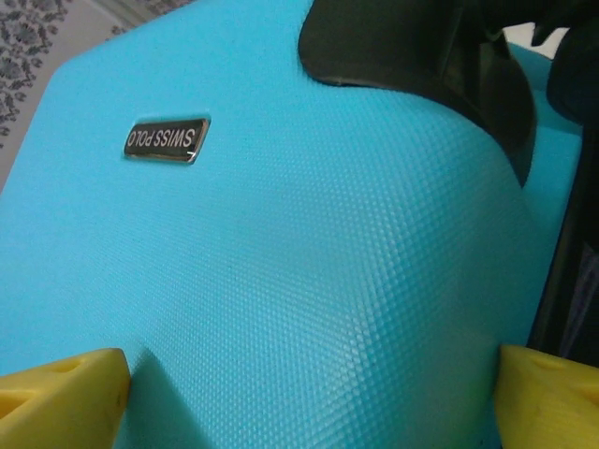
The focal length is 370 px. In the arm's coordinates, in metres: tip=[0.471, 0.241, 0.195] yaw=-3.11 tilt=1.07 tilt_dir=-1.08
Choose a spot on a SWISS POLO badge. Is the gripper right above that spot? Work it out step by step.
SWISS POLO badge: pixel (167, 139)
Going straight down, the gripper lands at: (302, 367)
Gap right in the image: about -0.036 m
Gap up in the image: about 0.073 m
Image right, in the arm's axes = (cos(yaw), sin(yaw)) = (cos(-3.11), sin(-3.11)) = (-1.000, -0.032)
Image up, in the arm's axes = (-sin(yaw), cos(yaw)) = (0.032, -1.000)
Move = gap right * image right + gap up * image up = -0.036 * (-1.000, -0.032) + 0.073 * (0.032, -1.000) = (0.038, -0.072) m
Goal = tip + move = (0.471, 0.241) + (0.038, -0.072) = (0.509, 0.169) m
Distance to move = sqrt(0.038^2 + (-0.072)^2) = 0.081 m
Lined up (within 0.02 m)? 0.081 >= 0.02, so no
